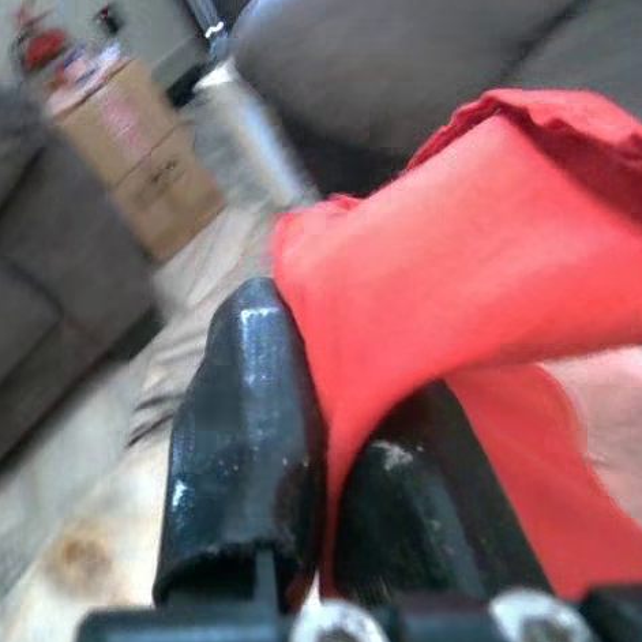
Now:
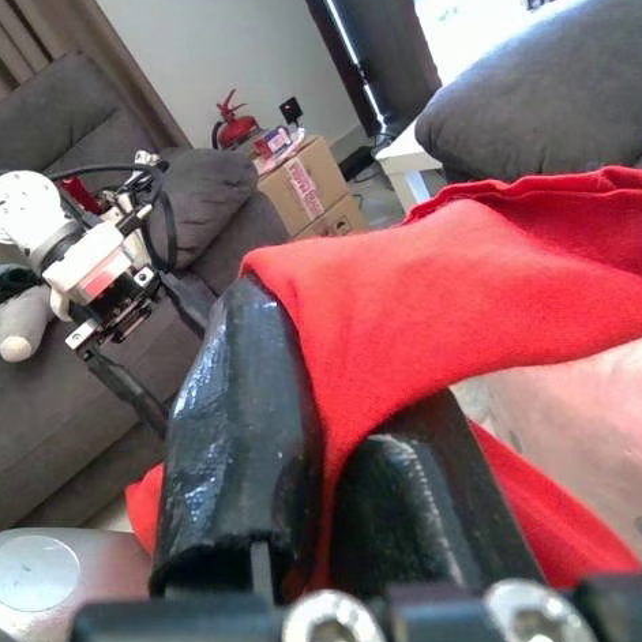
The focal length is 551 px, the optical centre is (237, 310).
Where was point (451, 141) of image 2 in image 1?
[276, 75]
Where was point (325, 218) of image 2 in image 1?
[152, 159]
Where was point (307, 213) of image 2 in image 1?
[129, 154]
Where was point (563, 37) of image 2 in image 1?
out of view
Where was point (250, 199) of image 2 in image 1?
[43, 149]
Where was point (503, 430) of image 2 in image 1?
hidden
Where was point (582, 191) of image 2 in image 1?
on the gripper
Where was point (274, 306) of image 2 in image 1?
on the gripper
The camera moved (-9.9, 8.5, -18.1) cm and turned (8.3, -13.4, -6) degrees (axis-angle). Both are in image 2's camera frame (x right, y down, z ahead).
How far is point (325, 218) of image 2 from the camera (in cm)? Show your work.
Match in image 1: (152, 159)
Lens distortion: small
Without the rotation = (152, 159) rotated by (-8.3, 13.4, 6) degrees = (294, 242)
Parallax in x = 294 - 325 = -31 px
Pixels from centre = 294 - 237 = 57 px
Depth = (focal length · move right - pixels from centre · move ahead) / parallax = (551 · (-9.9) - 57 · (-18.1)) / (-31) = (-5454.9 - (-1031.7)) / (-31) = -4423.2 / (-31) = 142.7 cm
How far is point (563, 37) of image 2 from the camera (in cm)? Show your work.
Match in image 1: out of view, so can't triangulate
Depth by eye ≈ 70.6 cm
